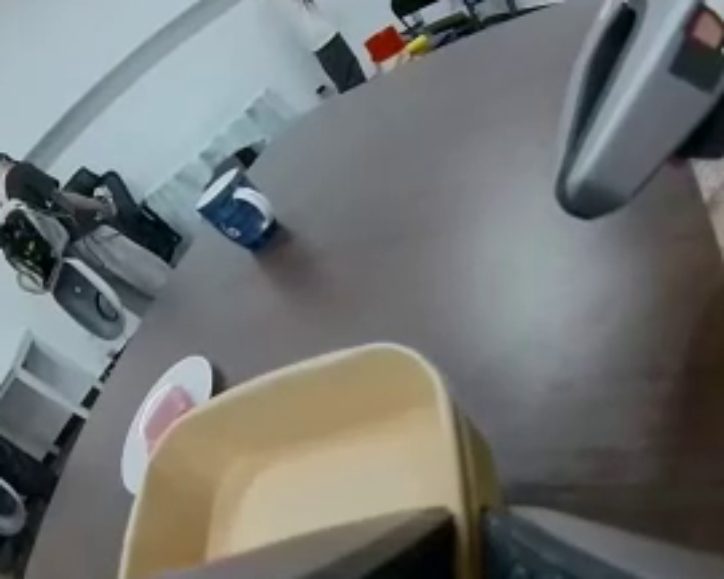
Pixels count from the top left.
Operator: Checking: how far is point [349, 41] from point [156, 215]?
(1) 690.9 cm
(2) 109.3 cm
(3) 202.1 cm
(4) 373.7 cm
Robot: (3)
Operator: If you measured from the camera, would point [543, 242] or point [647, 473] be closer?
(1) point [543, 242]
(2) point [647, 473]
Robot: (2)
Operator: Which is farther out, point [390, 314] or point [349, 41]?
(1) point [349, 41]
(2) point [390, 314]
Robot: (1)
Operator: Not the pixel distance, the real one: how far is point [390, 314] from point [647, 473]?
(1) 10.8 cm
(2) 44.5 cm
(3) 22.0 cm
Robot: (3)
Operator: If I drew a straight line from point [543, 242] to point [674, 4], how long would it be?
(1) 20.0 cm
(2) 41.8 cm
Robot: (1)
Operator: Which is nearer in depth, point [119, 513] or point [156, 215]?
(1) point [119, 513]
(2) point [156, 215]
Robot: (1)
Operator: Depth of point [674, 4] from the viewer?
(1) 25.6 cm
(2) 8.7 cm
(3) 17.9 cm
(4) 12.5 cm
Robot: (2)
